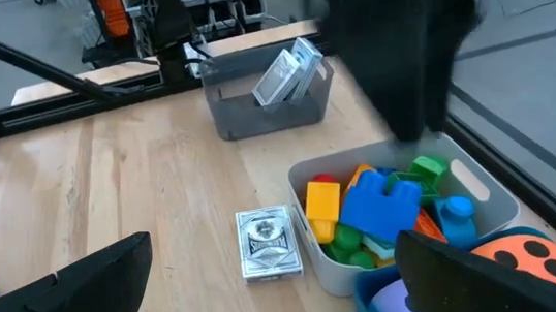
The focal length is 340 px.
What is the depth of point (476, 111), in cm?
179.5
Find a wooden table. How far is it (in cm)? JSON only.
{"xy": [115, 206], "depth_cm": 47.8}
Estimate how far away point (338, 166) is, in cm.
39.1
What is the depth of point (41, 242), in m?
0.449
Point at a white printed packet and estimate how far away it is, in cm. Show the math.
Position in the image: (269, 244)
Endpoints: (239, 246), (295, 238)
Size in pixels = sqrt((295 - 239)^2 + (246 - 238)^2) = 57 px
Actual size ≈ 6.5 cm
Depth = focal length * actual size / size in pixels = 340 * 6.5 / 57 = 38.8 cm
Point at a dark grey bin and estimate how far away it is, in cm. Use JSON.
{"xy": [264, 112], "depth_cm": 51.6}
